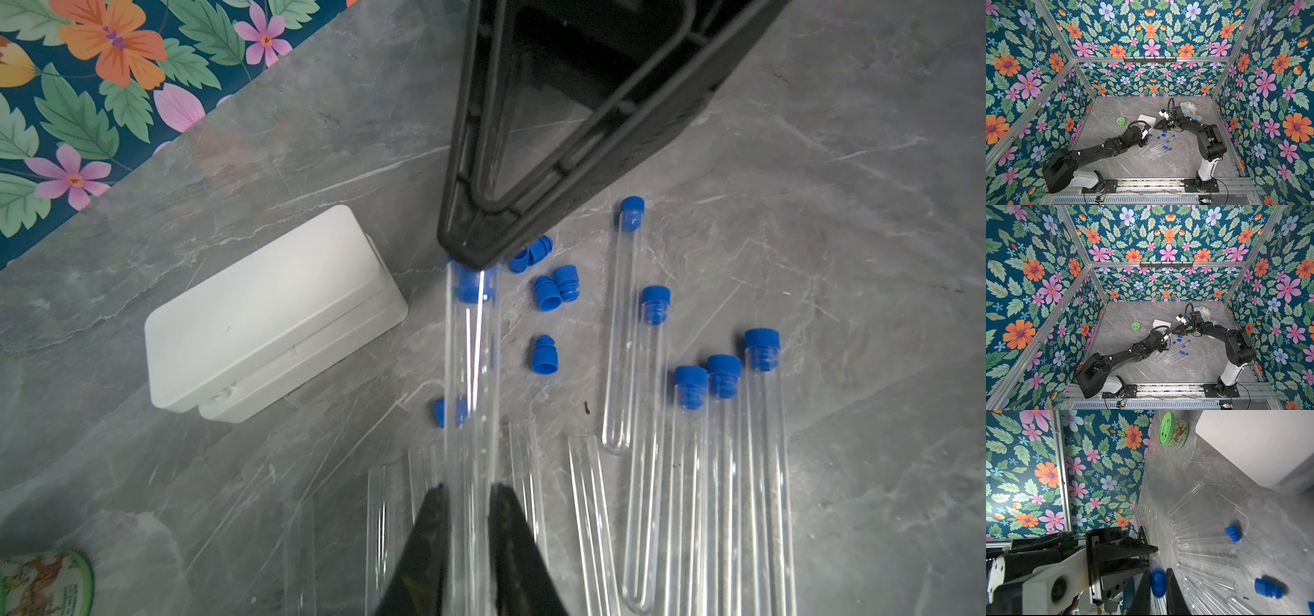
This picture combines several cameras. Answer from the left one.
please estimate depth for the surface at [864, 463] 0.173 metres
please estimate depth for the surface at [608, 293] 0.228 metres
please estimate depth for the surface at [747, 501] 0.174 metres
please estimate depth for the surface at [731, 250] 0.227 metres
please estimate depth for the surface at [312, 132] 0.336 metres
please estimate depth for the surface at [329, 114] 0.343 metres
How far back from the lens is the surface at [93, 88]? 0.334 metres
